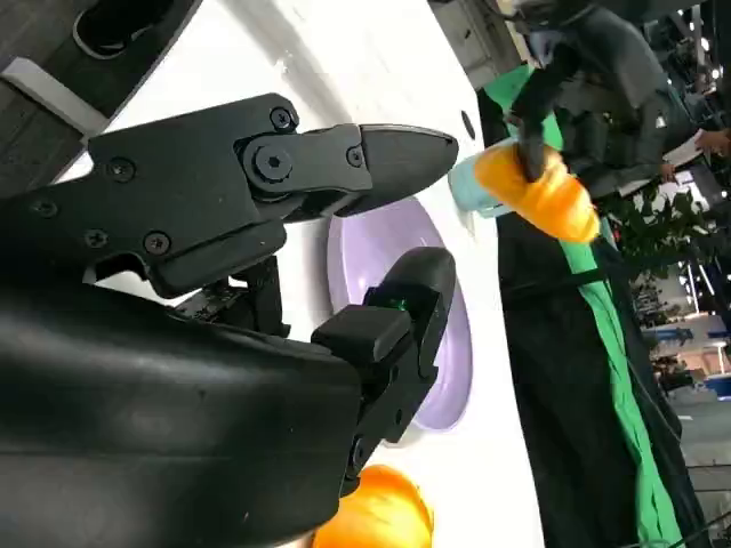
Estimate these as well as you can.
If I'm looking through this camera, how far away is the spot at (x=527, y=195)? Its depth is about 35.6 cm.
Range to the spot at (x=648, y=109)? 31.0 cm.
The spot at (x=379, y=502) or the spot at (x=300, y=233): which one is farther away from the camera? That would be the spot at (x=300, y=233).
